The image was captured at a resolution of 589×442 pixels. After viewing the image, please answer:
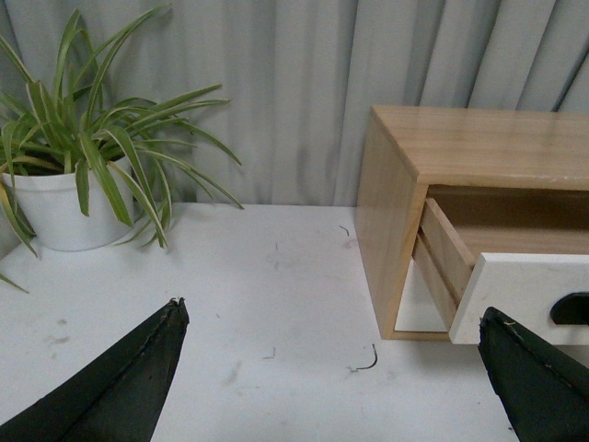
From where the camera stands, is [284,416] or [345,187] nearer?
[284,416]

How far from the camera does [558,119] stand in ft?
1.71

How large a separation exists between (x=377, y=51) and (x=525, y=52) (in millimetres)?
210

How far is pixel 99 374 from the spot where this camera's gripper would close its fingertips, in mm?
57

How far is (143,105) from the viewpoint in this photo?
60.8 centimetres

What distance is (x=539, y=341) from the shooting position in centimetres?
8.3

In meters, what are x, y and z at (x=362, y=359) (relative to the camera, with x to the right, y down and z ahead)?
(0.075, 0.147, 0.404)

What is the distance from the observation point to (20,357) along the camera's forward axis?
1.278ft

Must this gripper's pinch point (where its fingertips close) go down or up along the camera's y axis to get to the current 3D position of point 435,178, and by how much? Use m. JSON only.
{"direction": "up", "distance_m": 0.063}

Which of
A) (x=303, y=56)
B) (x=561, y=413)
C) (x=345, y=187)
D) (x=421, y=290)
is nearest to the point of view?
(x=561, y=413)

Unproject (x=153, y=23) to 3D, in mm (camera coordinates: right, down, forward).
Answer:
(-212, -305, 548)

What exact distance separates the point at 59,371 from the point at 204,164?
15.46 inches

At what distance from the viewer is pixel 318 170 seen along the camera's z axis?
26.22 inches

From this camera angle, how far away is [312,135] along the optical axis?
24.67 inches

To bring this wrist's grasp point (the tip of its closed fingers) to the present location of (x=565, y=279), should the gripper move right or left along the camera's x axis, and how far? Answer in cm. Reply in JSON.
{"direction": "right", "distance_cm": 16.7}

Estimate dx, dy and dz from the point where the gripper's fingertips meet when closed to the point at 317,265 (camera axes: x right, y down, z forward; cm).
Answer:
(2.6, 3.7, 45.0)

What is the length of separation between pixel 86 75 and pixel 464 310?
2.008 ft

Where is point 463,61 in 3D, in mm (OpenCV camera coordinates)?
(257, -251, 554)

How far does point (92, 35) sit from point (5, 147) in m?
0.22

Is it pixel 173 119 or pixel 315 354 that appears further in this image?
pixel 173 119

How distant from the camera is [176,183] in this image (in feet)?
2.25

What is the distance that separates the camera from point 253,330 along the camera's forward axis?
43.7 centimetres

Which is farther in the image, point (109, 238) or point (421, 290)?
point (109, 238)

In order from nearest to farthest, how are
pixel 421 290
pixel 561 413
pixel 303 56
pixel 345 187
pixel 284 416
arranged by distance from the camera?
pixel 561 413 → pixel 284 416 → pixel 421 290 → pixel 303 56 → pixel 345 187

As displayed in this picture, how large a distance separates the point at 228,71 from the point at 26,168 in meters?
0.32

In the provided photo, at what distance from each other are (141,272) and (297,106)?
0.35 meters

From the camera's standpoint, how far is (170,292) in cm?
48.7
